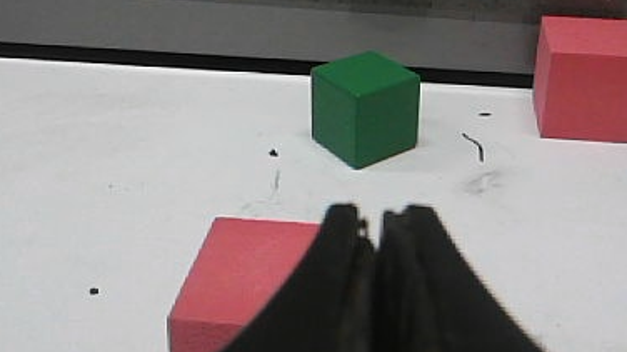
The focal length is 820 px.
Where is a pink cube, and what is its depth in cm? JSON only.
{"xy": [594, 60], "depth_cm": 49.2}
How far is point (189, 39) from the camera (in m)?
0.593
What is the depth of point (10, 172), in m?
0.464
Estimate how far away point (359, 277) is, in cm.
10.2
